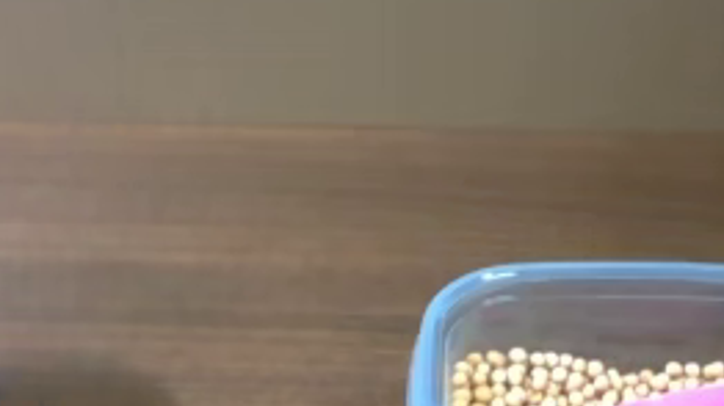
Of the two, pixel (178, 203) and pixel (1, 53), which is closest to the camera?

pixel (178, 203)

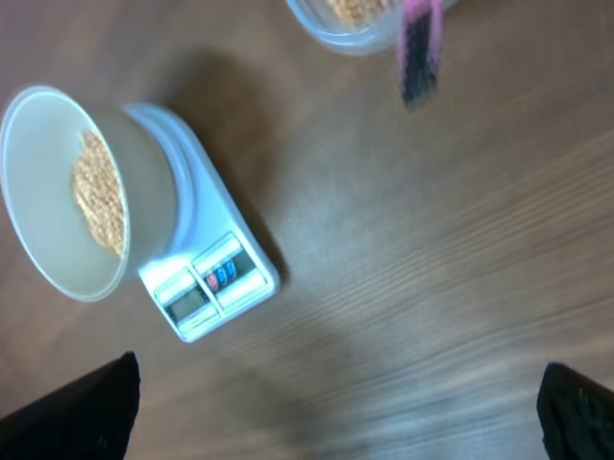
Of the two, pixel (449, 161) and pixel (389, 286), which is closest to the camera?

pixel (449, 161)

